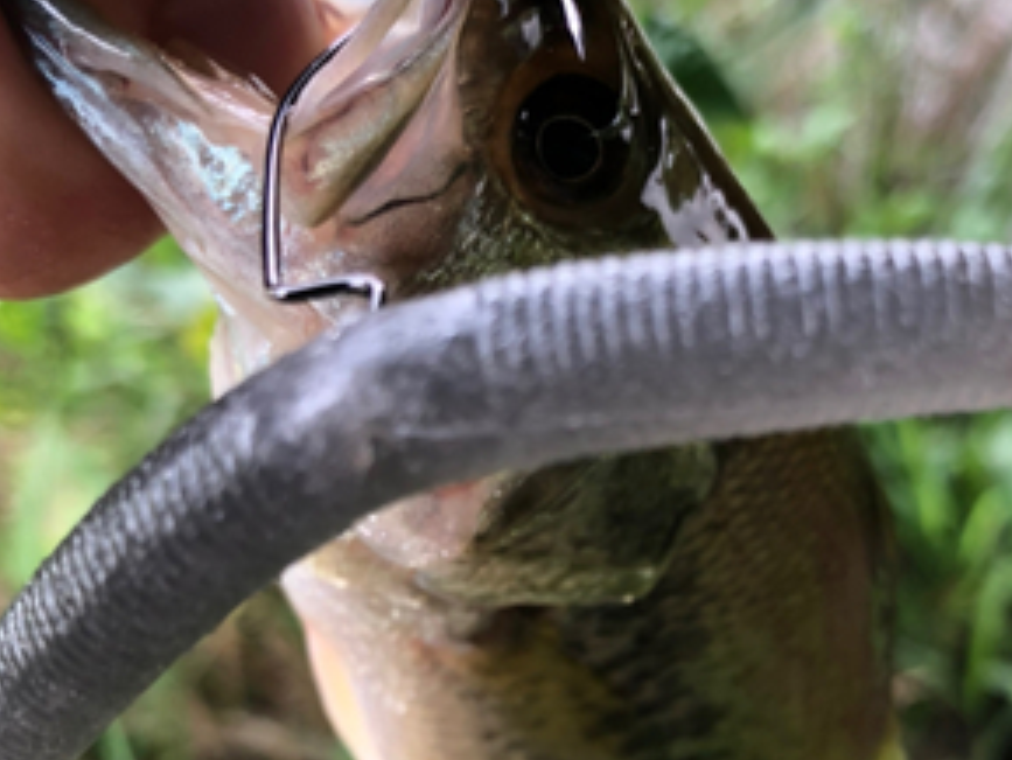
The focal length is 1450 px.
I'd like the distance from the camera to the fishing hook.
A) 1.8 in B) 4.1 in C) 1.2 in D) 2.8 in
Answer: B)
